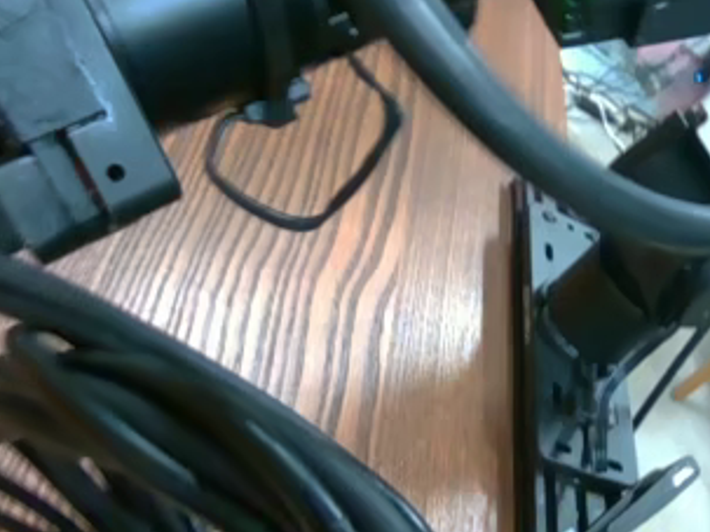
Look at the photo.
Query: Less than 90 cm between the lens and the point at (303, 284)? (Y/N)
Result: Y
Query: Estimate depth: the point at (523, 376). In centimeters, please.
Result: around 42.3 cm
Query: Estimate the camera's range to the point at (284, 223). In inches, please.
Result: around 17.1 in
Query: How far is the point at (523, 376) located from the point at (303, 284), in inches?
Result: around 5.3 in
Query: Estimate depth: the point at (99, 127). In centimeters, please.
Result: around 13.3 cm
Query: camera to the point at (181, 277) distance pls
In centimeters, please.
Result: around 38.7 cm
